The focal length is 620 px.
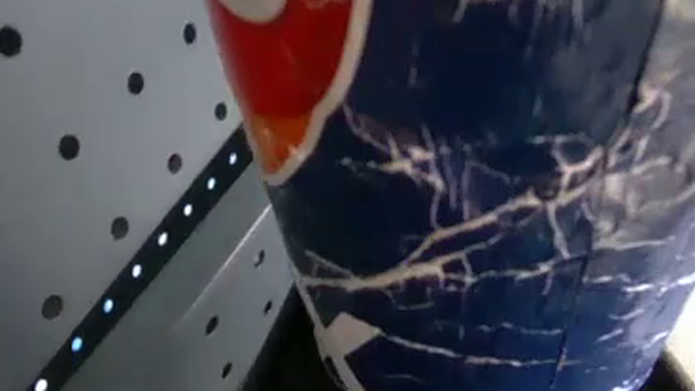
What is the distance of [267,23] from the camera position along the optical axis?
42mm

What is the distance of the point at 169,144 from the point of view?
7.28 inches

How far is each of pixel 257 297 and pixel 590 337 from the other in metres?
0.17

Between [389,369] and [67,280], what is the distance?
0.12 m

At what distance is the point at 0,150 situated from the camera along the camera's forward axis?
5.49 inches

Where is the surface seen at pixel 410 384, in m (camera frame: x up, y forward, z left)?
(-0.019, 0.060, -0.006)

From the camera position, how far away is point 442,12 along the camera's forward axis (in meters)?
0.04

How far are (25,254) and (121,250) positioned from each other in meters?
0.03

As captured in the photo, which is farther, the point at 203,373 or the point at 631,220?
the point at 203,373

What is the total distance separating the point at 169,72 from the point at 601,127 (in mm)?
158

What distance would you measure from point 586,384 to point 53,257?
0.14m

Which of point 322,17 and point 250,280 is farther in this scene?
point 250,280

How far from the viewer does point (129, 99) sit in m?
0.17

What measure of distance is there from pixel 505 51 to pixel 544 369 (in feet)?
0.11

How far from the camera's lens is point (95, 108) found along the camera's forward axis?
16.1cm

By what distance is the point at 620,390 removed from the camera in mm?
61

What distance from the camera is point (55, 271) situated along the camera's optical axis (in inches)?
6.12

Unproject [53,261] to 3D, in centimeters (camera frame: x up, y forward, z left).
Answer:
(-1.6, 15.5, 7.0)

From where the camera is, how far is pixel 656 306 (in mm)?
53

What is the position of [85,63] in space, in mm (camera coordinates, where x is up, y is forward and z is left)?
(31, 156, 62)

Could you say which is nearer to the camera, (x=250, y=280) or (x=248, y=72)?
(x=248, y=72)
